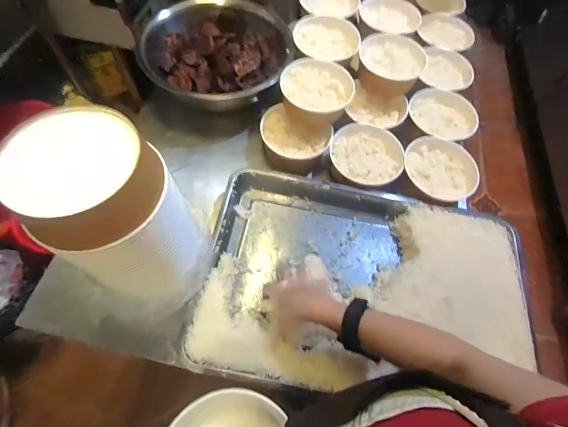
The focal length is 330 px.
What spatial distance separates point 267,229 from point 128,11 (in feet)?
4.271

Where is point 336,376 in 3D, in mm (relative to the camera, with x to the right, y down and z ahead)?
(82, 257, 514)

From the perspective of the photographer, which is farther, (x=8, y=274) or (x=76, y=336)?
(x=8, y=274)

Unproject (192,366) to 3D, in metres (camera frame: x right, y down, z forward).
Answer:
(-0.141, 0.236, 0.504)

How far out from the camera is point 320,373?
0.521 metres

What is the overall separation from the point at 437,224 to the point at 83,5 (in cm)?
156.1

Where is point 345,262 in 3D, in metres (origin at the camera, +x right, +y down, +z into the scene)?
(0.122, 0.097, 0.645)

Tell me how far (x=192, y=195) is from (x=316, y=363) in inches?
20.03

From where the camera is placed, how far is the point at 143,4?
4.637 ft

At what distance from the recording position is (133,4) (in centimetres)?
138.3

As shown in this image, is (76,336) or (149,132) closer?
(76,336)

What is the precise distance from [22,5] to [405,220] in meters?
1.570

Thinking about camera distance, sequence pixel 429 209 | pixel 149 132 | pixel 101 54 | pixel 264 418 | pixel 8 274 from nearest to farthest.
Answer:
pixel 264 418, pixel 429 209, pixel 149 132, pixel 8 274, pixel 101 54

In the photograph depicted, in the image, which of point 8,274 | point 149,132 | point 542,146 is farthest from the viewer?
point 542,146

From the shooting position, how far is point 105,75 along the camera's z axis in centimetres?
163.5

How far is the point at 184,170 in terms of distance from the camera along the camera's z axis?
82.3 cm

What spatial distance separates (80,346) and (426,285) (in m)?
0.604

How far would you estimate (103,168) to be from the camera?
0.325 m

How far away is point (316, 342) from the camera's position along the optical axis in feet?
1.824

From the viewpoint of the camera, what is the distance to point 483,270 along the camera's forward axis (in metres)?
0.619

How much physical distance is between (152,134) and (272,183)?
33.8cm

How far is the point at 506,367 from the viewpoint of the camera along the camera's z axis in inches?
12.30

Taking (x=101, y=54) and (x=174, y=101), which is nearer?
(x=174, y=101)
